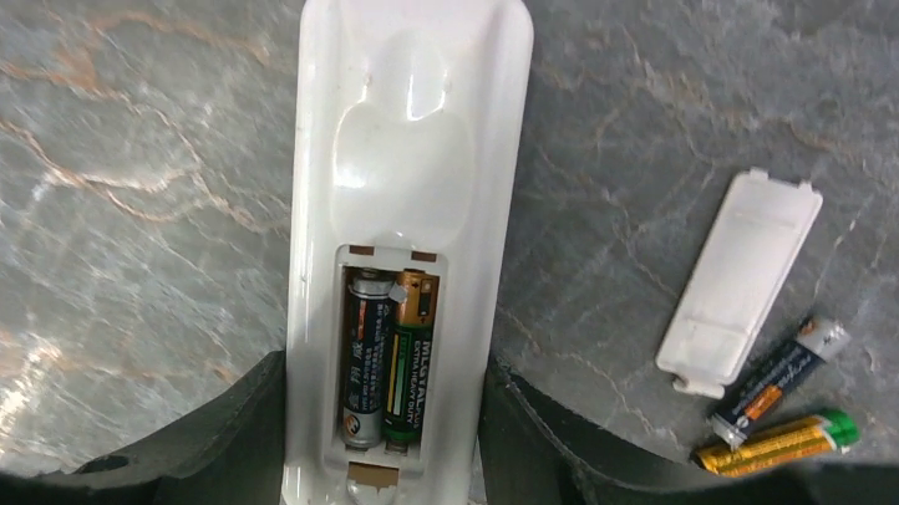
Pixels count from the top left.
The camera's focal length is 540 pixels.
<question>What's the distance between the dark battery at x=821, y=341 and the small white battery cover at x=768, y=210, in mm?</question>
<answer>39</answer>
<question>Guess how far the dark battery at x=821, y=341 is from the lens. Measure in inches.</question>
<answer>5.6</answer>
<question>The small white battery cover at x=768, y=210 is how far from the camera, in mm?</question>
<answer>137</answer>
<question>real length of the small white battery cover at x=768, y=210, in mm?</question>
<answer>61</answer>
